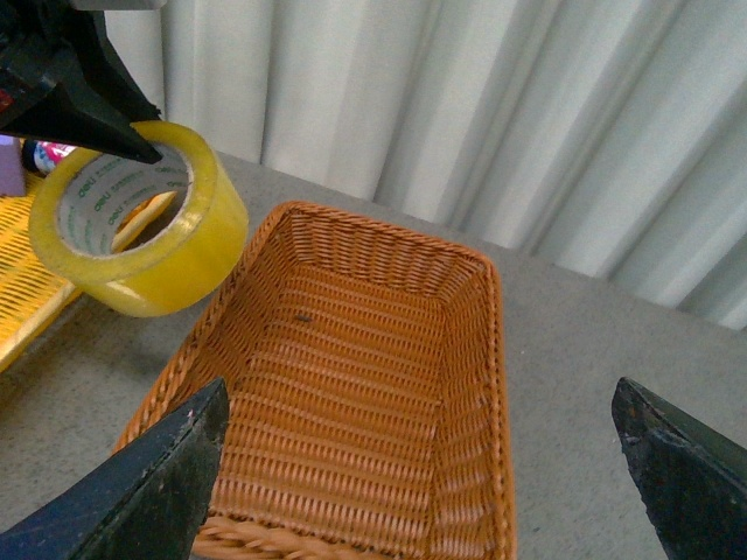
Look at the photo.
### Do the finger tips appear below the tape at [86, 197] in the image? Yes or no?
yes

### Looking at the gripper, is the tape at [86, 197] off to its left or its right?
left

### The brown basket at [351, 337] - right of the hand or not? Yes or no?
no

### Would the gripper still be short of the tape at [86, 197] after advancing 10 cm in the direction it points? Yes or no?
yes

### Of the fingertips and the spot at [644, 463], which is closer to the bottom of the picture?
the spot at [644, 463]

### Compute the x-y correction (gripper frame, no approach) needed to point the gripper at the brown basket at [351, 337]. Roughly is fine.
left by 3 cm; down by 19 cm

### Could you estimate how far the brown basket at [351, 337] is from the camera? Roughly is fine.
44 cm

